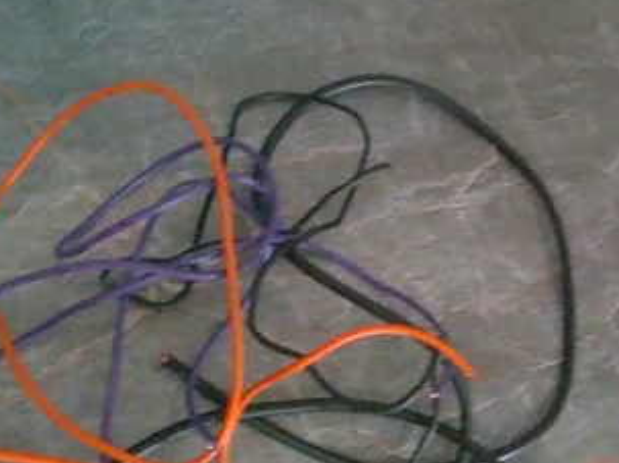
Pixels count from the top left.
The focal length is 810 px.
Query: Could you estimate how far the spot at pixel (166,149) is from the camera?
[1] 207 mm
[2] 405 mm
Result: [1] 207 mm
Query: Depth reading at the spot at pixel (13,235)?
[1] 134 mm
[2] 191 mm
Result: [2] 191 mm
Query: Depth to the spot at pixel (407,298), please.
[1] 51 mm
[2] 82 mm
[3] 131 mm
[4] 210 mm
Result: [4] 210 mm
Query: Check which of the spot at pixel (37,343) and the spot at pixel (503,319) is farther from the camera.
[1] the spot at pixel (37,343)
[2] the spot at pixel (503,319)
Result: [2] the spot at pixel (503,319)
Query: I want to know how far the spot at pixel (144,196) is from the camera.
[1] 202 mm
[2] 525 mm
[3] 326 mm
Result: [1] 202 mm
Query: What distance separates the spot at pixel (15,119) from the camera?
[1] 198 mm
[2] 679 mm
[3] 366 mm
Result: [1] 198 mm
